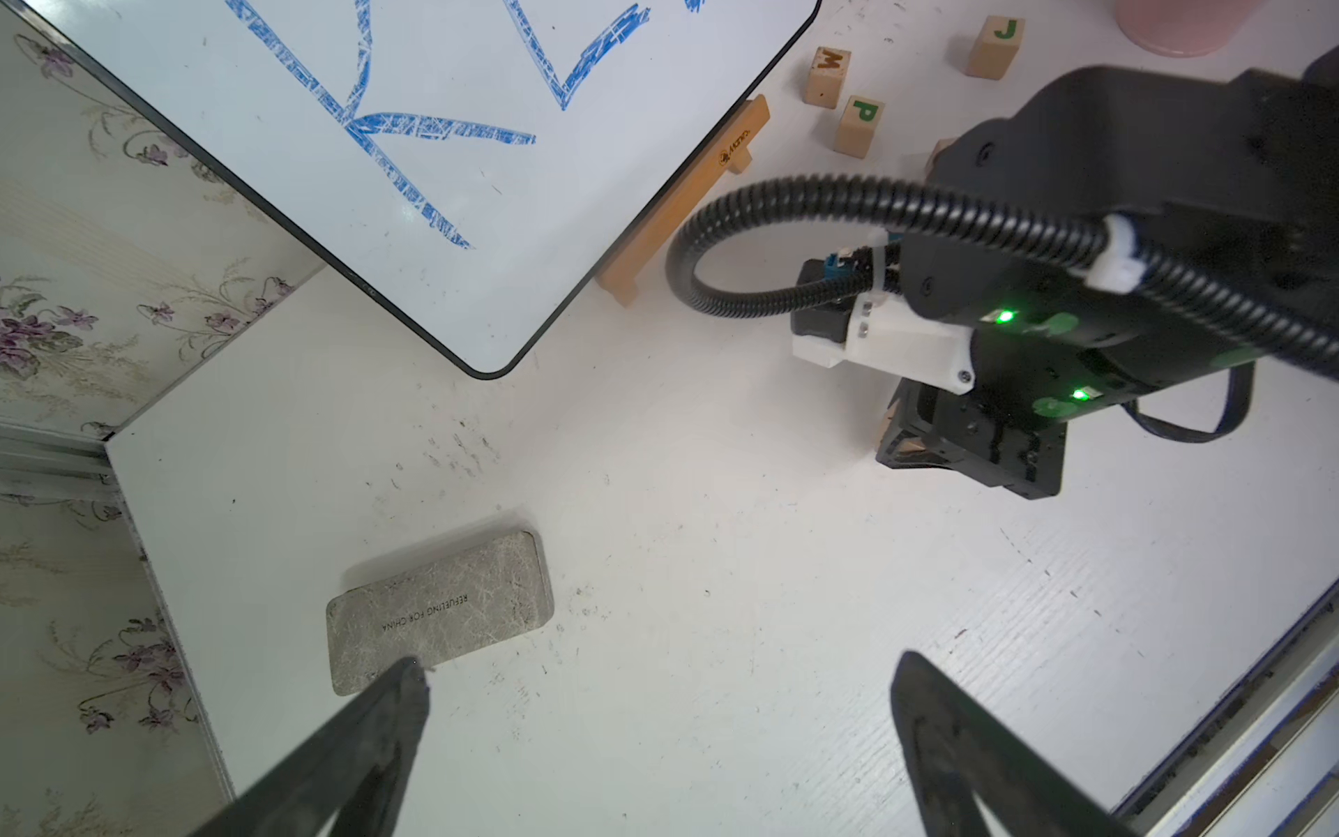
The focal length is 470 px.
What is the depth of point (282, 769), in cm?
6.6
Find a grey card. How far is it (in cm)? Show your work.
Position in the image: (437, 612)
Opposite edges: (327, 649), (546, 566)
Span in the image = sqrt((546 - 327)**2 + (649 - 566)**2) = 234 px
Real span ~ 16.8 cm
Depth = focal length * real span / span in the image = 470 * 16.8 / 234 = 33.7 cm
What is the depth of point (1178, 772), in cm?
28.6
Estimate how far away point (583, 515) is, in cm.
37.3
